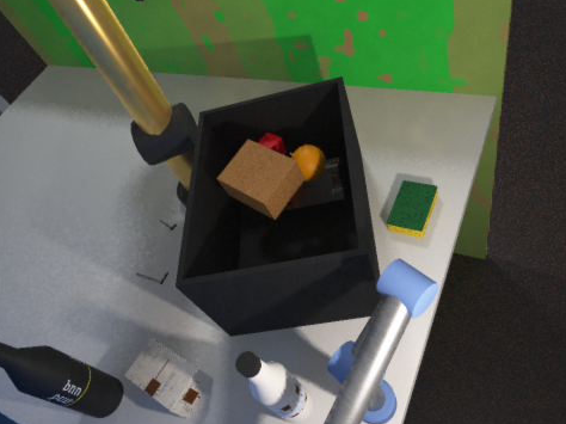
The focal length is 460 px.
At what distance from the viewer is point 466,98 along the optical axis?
1.046m

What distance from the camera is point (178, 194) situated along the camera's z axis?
3.613 ft

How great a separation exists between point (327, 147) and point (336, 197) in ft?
0.519

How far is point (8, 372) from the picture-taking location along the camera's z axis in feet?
2.297

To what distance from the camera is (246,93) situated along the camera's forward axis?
51.41 inches

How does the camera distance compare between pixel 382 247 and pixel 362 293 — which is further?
pixel 382 247

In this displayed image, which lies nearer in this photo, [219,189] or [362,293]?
[362,293]

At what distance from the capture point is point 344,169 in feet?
3.384

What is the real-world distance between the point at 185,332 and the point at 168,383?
5.26 inches

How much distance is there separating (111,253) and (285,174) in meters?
0.544

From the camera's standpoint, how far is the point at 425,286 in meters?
0.536

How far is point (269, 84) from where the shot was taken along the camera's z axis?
51.18 inches

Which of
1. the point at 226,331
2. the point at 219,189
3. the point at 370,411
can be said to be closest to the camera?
the point at 370,411

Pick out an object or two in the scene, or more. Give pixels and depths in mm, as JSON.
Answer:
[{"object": "box", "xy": [262, 178], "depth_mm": 801}, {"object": "bottle", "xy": [275, 387], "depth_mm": 634}]

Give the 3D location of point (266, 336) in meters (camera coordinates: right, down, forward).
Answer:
(-0.030, 0.234, 0.858)

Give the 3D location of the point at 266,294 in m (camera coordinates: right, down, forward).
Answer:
(-0.026, 0.134, 0.738)

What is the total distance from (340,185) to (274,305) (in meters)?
0.280

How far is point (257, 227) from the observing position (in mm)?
1011
